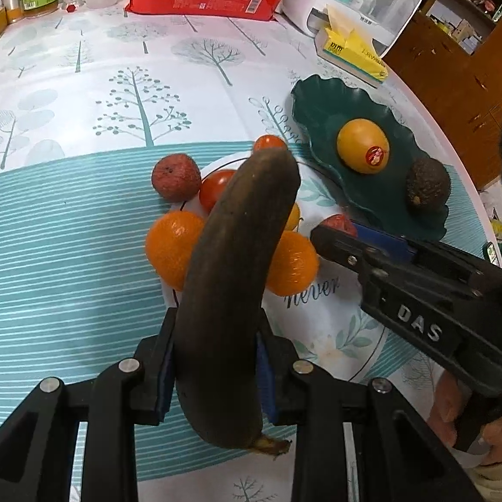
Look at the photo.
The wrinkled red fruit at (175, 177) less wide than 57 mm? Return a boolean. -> True
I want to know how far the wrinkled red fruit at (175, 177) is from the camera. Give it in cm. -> Looks like 15.9 cm.
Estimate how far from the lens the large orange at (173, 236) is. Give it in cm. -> 13.6 cm from the camera.
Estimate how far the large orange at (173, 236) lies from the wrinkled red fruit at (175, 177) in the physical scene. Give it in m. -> Around 0.043 m, point to point.
